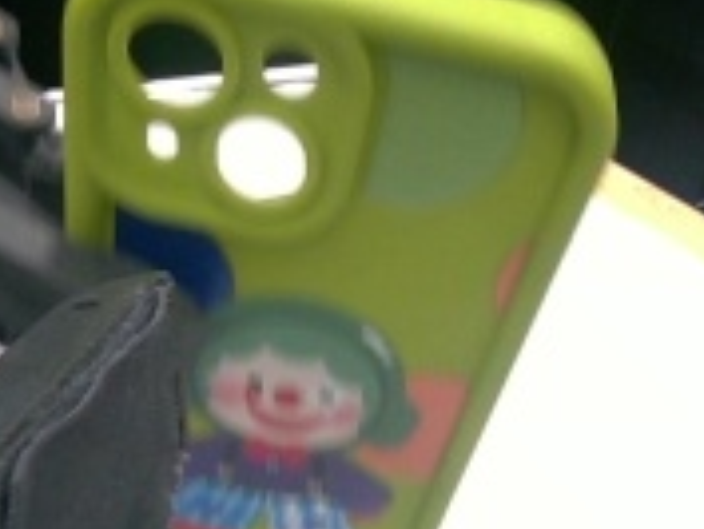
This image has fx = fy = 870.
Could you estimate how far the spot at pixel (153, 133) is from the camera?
roughly 13.7 centimeters

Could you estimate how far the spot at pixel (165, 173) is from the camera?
roughly 13.6 centimeters

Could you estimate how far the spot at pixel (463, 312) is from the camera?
roughly 14.2 centimeters

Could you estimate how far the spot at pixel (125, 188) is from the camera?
roughly 13.8 centimeters

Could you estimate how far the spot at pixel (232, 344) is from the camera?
roughly 15.3 centimeters

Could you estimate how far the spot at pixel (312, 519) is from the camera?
roughly 17.8 centimeters

